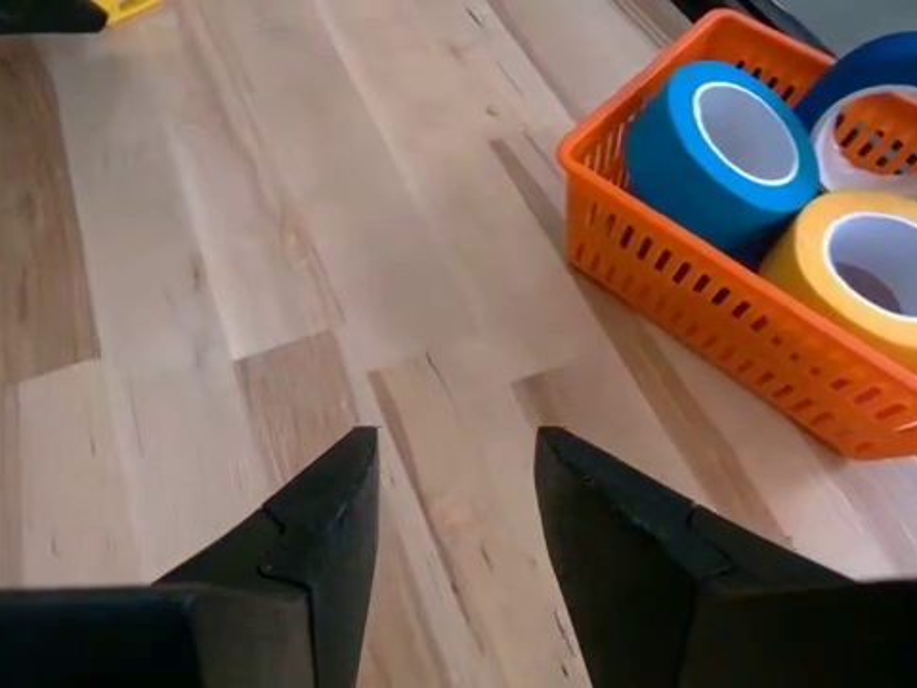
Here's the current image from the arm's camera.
Can you tell me the distance from the gripper's fingers to the orange basket near (702, 344) in mm? Tell me briefly. Answer: Approximately 150 mm.
